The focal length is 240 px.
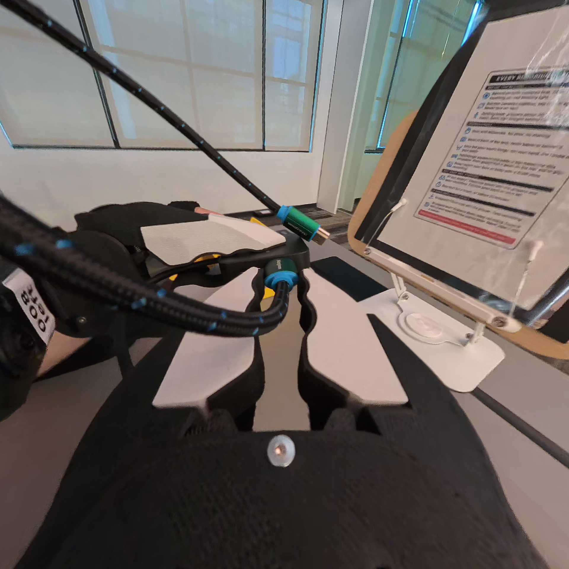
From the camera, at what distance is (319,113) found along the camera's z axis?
3.055 meters

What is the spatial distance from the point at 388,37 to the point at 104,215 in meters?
3.879

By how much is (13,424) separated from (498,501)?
435mm

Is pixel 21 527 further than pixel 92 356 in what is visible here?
No

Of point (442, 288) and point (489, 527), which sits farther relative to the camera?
point (442, 288)

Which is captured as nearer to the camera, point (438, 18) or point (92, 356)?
point (92, 356)

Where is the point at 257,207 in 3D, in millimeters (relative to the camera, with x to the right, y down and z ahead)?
(-369, -1045, 3244)

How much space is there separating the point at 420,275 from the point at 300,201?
3.441m

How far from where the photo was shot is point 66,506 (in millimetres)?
46

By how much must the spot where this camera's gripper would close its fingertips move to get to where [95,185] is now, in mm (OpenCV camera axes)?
(-1754, -917, 2073)

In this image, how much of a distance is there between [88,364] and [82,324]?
0.254 m

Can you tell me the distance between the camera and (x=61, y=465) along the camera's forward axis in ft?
0.805

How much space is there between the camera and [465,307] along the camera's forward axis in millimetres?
286

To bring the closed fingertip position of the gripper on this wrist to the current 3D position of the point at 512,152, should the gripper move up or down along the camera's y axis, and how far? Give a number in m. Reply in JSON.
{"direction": "up", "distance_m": 0.144}

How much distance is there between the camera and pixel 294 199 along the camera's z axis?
3.489 meters

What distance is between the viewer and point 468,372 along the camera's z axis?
37.2 cm

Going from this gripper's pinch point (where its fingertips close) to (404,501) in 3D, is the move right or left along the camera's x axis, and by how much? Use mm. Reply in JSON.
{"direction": "right", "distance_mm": 23}

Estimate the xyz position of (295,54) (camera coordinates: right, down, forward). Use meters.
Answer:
(0.117, -2.556, 2.652)

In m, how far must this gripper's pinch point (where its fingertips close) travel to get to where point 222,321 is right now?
0.084

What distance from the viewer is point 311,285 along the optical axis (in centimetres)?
11.1

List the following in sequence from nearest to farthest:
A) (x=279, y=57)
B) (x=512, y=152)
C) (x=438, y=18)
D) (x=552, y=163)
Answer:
1. (x=552, y=163)
2. (x=512, y=152)
3. (x=279, y=57)
4. (x=438, y=18)

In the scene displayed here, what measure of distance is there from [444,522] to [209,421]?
50mm

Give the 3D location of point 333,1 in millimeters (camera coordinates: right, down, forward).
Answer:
(516, -2998, 2527)

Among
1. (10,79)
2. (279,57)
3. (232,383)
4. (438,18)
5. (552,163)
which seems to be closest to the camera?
(232,383)

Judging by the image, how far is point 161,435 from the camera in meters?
0.056

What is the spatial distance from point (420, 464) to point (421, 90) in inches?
214.75

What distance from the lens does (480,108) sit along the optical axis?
29.6 centimetres
